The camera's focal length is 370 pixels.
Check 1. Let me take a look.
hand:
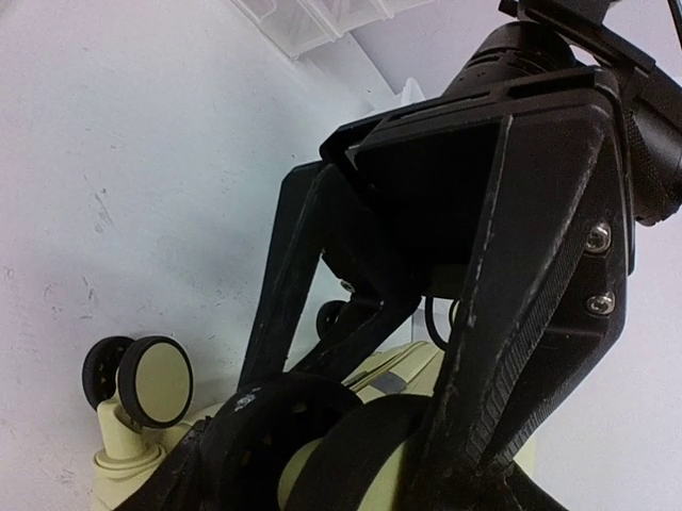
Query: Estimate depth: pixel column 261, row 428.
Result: 84mm
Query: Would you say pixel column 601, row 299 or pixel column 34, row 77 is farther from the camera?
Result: pixel column 34, row 77
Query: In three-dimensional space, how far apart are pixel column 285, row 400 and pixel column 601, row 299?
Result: 82mm
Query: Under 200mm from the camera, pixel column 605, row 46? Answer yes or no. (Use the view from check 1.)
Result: yes
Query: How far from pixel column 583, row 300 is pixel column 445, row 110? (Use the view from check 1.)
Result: 59mm
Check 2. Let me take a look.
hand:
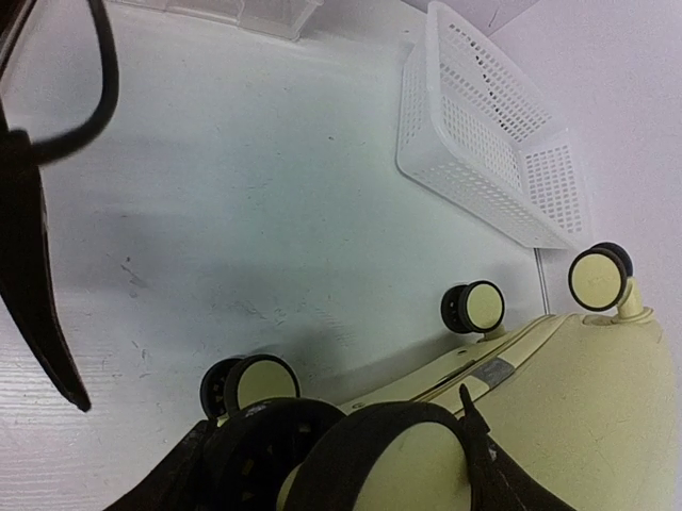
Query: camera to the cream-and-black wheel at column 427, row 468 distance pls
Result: 73mm
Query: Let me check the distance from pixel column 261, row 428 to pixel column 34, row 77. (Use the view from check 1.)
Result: 252mm
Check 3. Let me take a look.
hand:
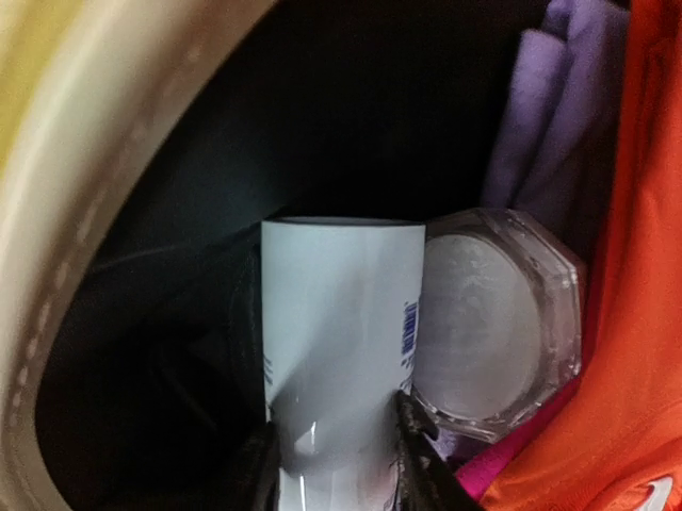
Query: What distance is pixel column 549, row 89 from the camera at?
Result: 88mm
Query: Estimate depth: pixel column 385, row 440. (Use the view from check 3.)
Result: 87mm
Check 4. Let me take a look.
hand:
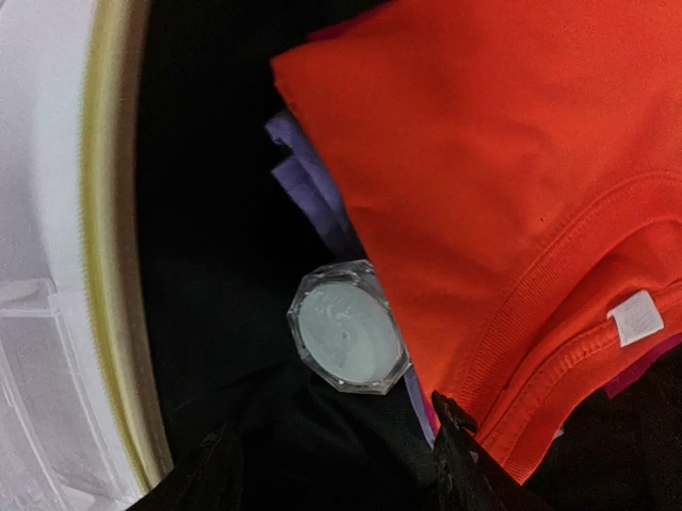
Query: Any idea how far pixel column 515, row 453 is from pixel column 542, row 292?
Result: 68mm
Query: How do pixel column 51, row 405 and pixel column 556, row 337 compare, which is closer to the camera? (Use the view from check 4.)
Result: pixel column 556, row 337
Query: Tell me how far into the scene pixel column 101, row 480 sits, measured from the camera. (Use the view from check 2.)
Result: 190mm
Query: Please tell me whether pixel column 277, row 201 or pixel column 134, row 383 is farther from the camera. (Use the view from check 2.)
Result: pixel column 277, row 201
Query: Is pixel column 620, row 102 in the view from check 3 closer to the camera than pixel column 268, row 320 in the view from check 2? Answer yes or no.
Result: yes
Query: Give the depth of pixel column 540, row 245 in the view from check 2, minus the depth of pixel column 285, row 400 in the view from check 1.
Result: 390mm
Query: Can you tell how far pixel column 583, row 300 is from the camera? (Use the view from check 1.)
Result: 71mm
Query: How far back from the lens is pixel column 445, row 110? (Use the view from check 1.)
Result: 87mm
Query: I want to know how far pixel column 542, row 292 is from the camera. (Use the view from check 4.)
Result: 126mm
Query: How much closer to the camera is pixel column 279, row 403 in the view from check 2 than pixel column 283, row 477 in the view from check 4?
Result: 106mm
